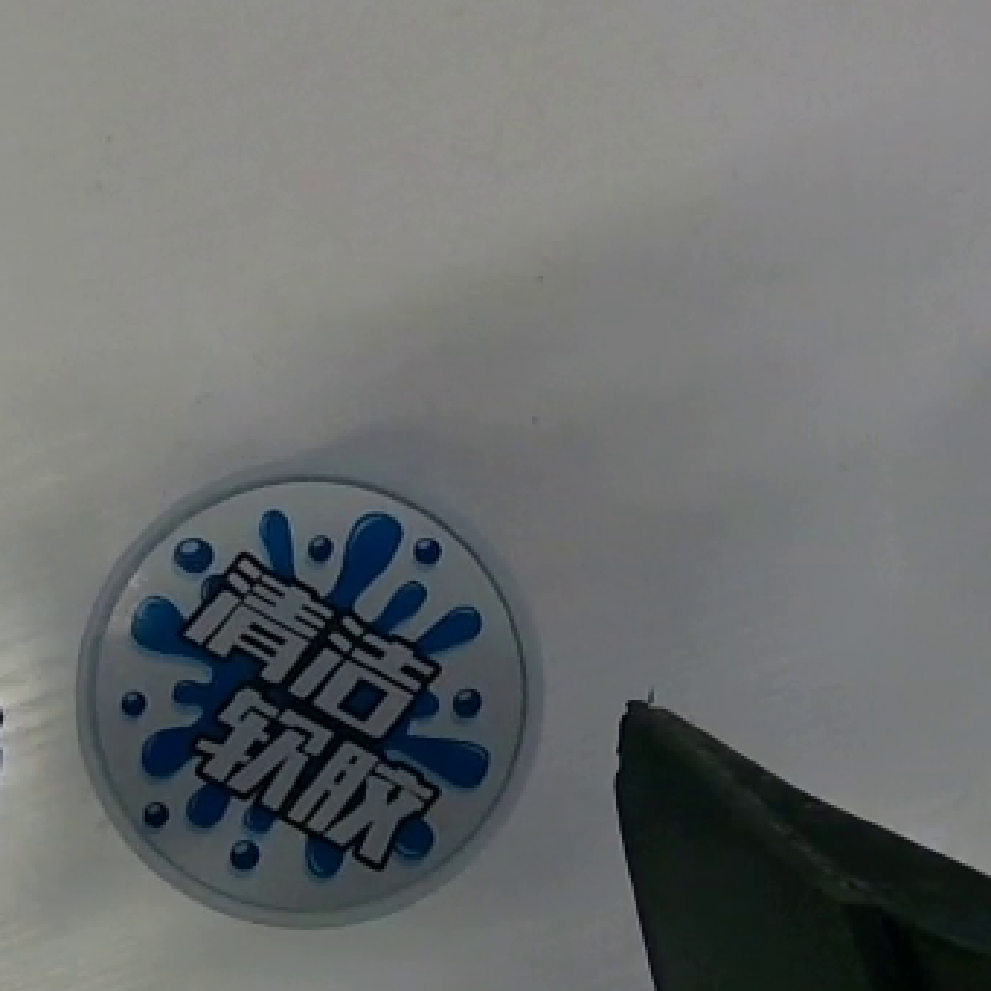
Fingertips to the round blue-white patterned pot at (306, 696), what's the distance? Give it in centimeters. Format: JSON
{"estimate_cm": 0.6}

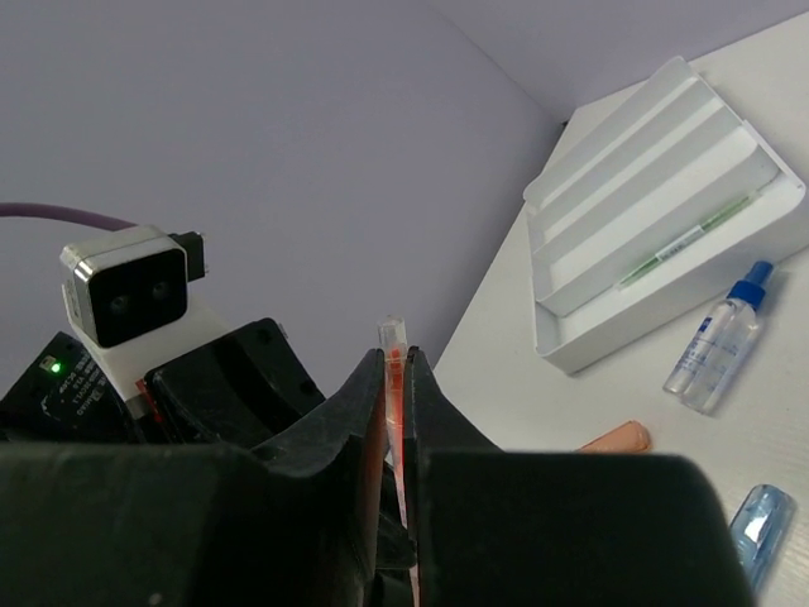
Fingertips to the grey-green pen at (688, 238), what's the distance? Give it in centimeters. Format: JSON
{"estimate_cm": 43.2}

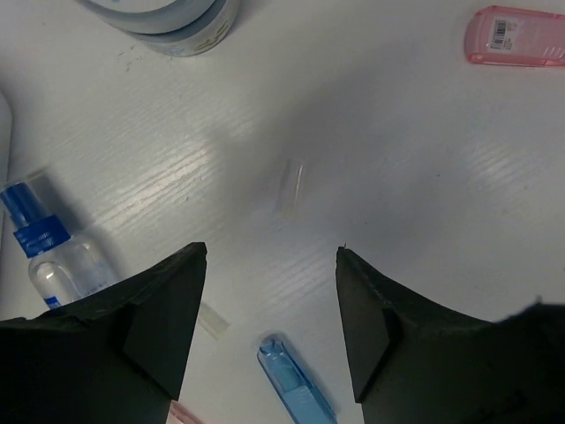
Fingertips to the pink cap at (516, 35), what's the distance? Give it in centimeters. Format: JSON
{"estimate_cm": 16.7}

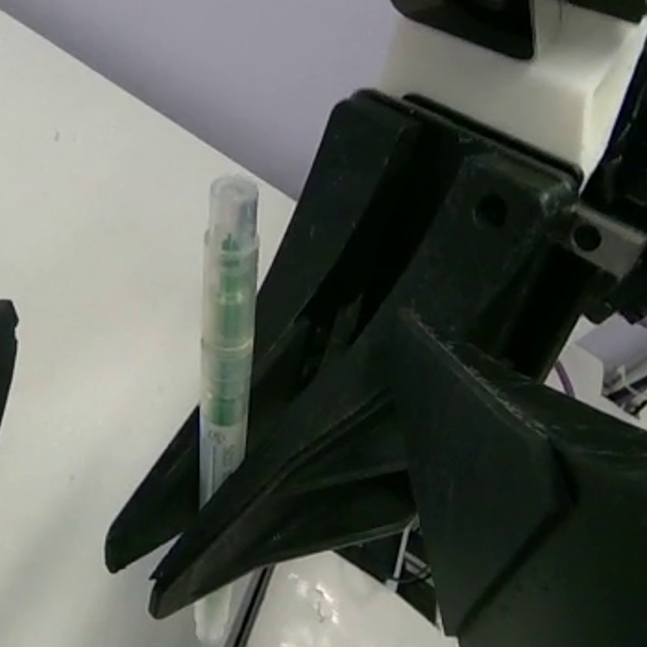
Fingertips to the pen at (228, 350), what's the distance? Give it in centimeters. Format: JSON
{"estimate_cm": 1.7}

